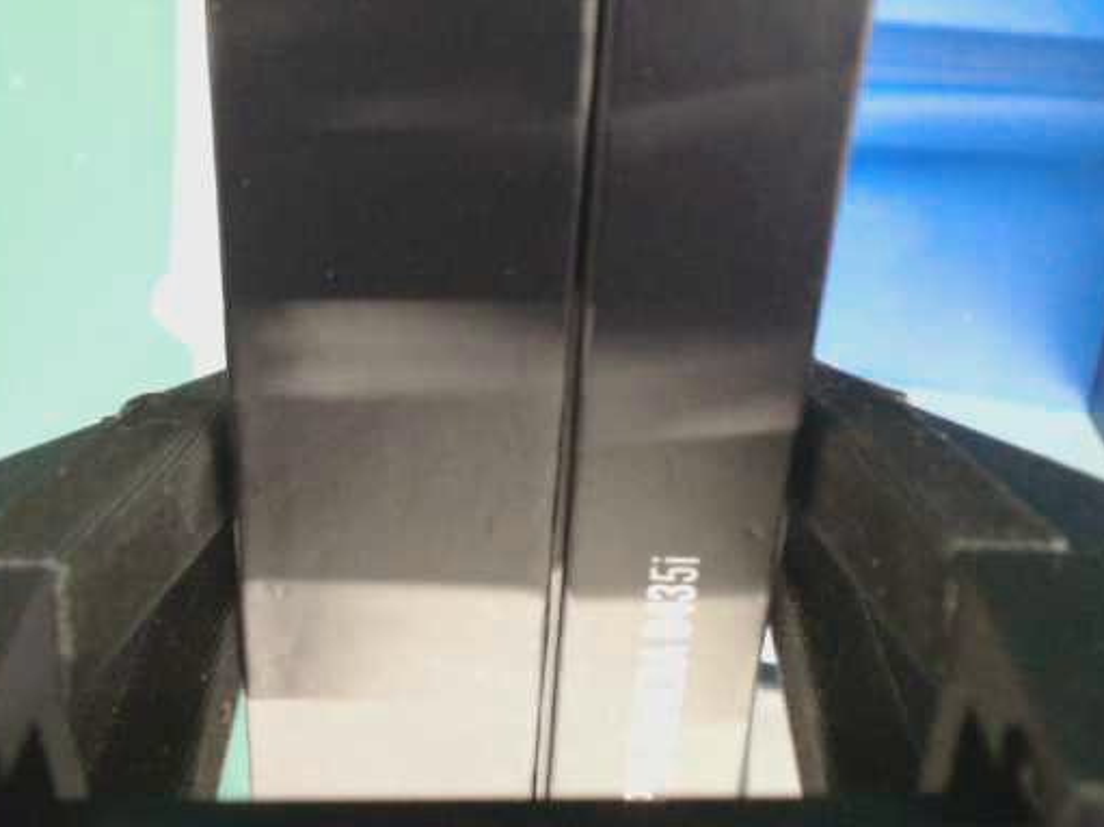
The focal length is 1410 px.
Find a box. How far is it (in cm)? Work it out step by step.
Pixel: (528, 331)
Endpoints: (225, 294), (819, 294)
Size in the image = 819 - 225 = 594 px
True size ≈ 4.6 cm
Depth = focal length · true size / size in the image = 1410 · 4.6 / 594 = 10.9 cm
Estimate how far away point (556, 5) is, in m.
0.097
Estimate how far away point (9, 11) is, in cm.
46.8
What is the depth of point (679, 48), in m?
0.099
